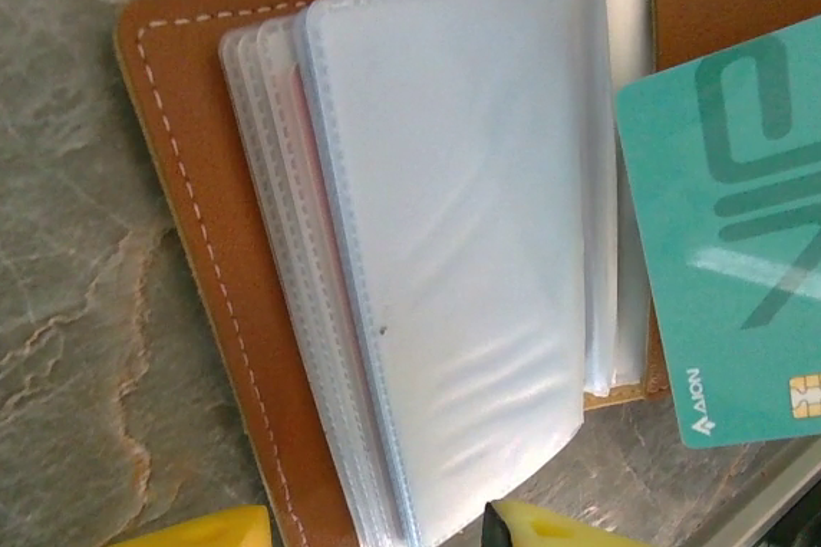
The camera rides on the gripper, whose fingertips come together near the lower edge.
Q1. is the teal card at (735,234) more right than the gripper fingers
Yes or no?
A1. yes

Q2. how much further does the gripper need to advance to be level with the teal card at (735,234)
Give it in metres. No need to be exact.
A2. 0.04 m

